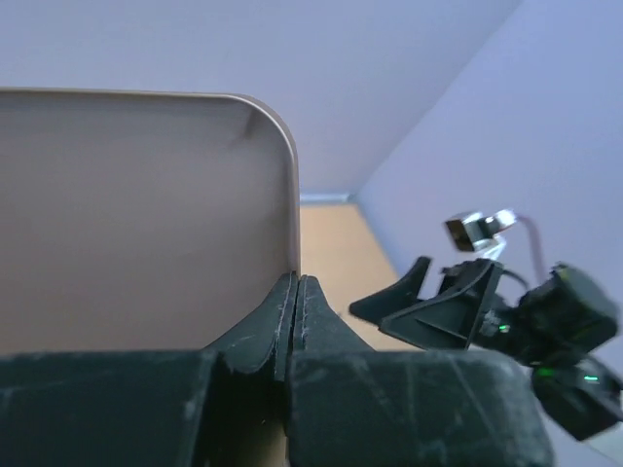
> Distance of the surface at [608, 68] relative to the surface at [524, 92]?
About 13.1 cm
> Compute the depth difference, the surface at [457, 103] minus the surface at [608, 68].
About 19.6 cm
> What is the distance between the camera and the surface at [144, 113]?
About 14.7 cm
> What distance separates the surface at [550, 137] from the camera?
About 70.9 cm
